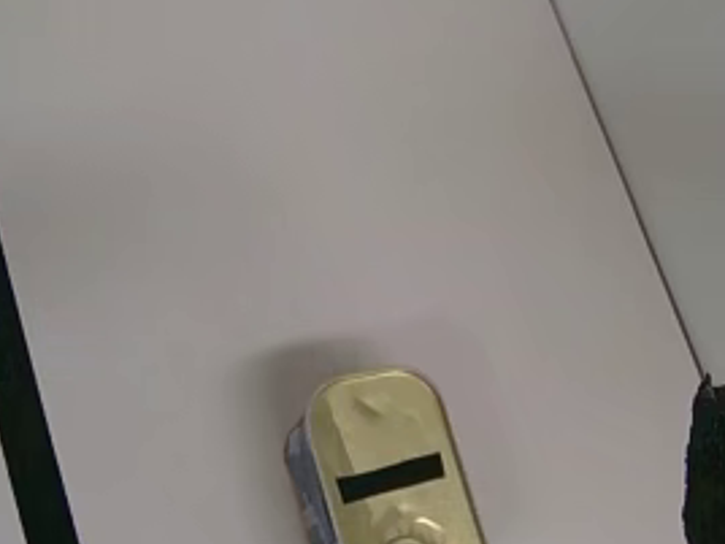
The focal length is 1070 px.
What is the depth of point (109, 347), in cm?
42.8
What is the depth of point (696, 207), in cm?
51.2
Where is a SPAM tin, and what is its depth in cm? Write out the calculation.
Pixel: (393, 504)
Opposite edges: (307, 530), (464, 480)
Apparent size = sqrt((464 - 307)**2 + (530 - 480)**2) = 165 px
Real size ~ 6.3 cm
Depth = focal length * real size / apparent size = 1070 * 6.3 / 165 = 40.9 cm
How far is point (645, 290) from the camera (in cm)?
52.9
